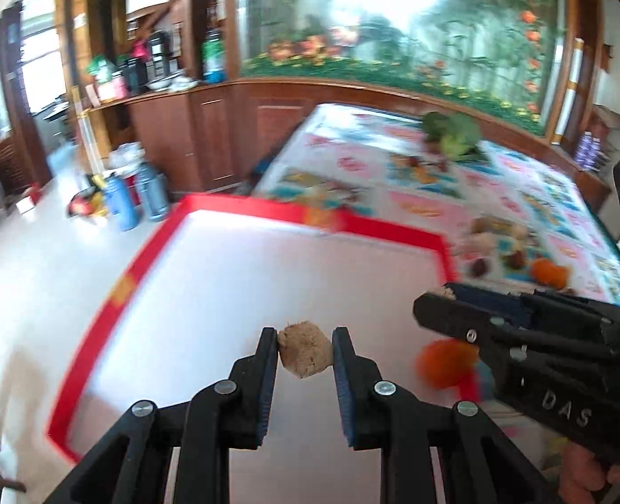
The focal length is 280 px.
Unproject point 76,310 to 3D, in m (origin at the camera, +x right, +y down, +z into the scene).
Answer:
(-1.154, 0.267, 0.970)

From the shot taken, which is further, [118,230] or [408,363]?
[118,230]

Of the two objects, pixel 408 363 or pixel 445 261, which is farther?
pixel 445 261

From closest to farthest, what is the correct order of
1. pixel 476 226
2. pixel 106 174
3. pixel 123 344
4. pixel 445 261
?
pixel 123 344
pixel 445 261
pixel 476 226
pixel 106 174

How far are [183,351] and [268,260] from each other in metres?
0.11

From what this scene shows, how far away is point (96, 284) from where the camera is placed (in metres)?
1.10

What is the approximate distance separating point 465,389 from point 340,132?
19.11 inches

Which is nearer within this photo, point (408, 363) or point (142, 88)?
point (408, 363)

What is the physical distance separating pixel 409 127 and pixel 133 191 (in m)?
1.51

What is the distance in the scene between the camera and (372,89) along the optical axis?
1.11 metres

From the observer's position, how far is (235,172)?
1.54 metres

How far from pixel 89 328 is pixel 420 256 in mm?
292

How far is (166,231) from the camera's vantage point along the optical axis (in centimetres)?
22.9

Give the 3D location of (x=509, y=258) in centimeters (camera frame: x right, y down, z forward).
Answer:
(25.3, 0.4, 28.0)

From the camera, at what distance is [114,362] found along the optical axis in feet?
0.50

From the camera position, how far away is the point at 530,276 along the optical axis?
10.25 inches

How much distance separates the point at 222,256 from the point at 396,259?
0.16m

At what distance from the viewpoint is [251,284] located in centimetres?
21.7

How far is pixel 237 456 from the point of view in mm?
122

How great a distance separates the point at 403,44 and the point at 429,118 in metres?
0.97

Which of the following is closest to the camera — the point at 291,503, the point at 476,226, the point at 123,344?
the point at 291,503

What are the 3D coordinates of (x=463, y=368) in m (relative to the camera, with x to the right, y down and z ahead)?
(0.099, 0.073, 0.145)

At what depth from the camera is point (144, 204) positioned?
138.0cm
